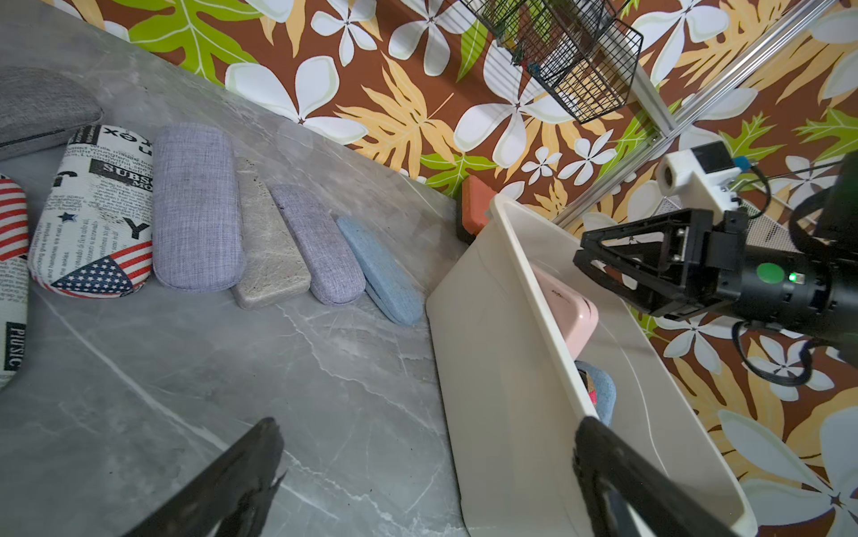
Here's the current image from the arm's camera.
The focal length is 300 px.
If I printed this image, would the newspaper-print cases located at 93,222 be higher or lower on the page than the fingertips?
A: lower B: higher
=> B
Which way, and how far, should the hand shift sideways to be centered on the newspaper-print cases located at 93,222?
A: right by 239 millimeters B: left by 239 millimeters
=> B
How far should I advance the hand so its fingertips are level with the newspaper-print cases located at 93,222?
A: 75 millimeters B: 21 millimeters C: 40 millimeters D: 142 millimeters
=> D
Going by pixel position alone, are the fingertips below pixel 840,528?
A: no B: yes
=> A
